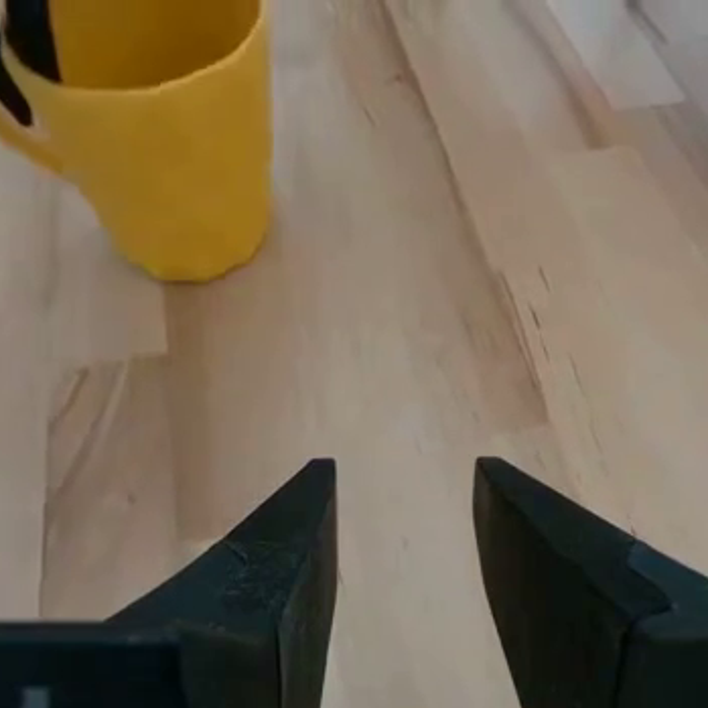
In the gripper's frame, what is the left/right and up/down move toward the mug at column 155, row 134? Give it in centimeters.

Left 7.4 centimeters, up 5.2 centimeters

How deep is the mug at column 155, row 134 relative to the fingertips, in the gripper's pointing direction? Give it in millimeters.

About 129 millimeters

